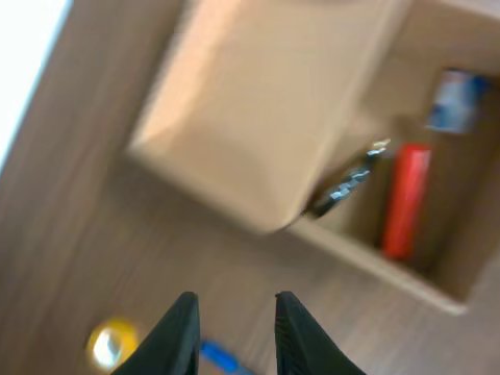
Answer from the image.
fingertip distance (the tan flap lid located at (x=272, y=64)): 23 centimeters.
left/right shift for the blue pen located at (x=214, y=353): 3 centimeters left.
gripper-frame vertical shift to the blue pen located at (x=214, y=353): 26 centimeters down.
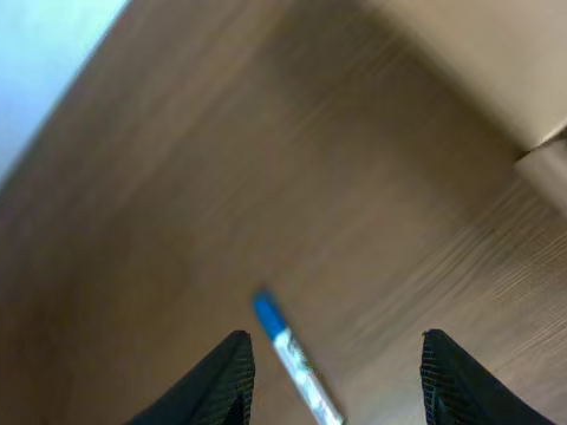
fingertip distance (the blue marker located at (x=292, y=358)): 26 centimeters.
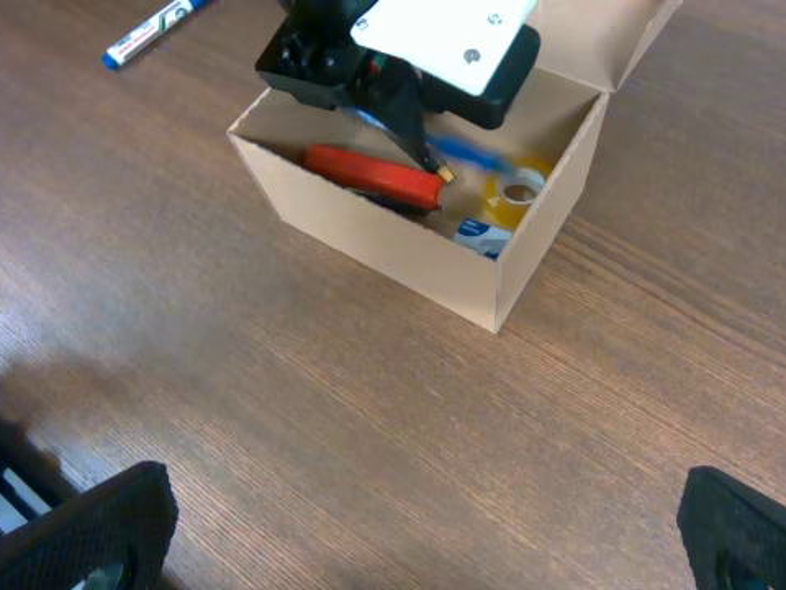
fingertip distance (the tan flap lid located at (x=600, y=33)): 34 centimeters.
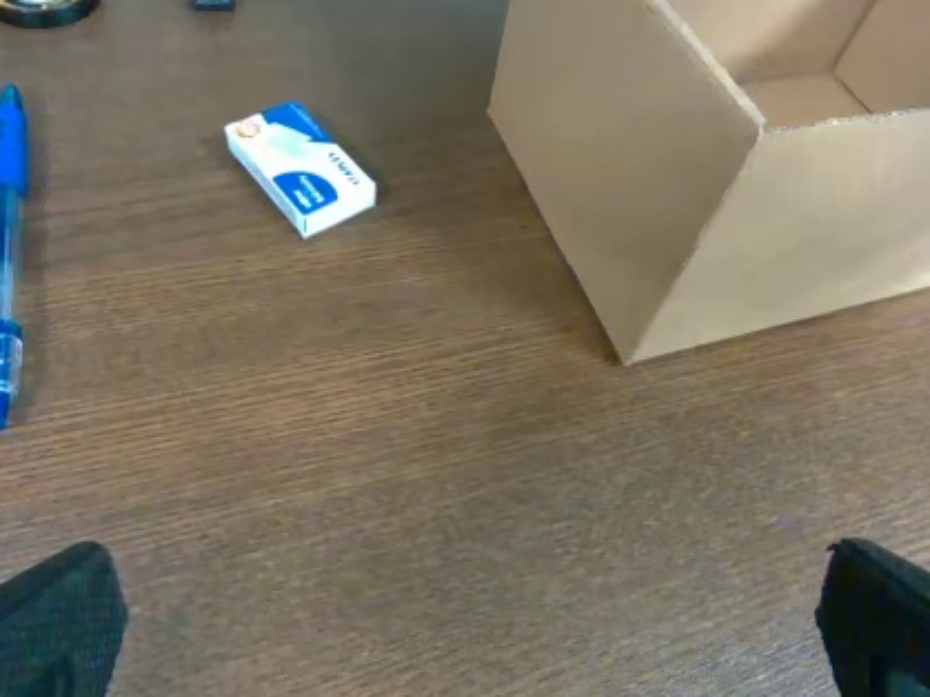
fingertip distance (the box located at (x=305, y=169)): 19 centimeters.
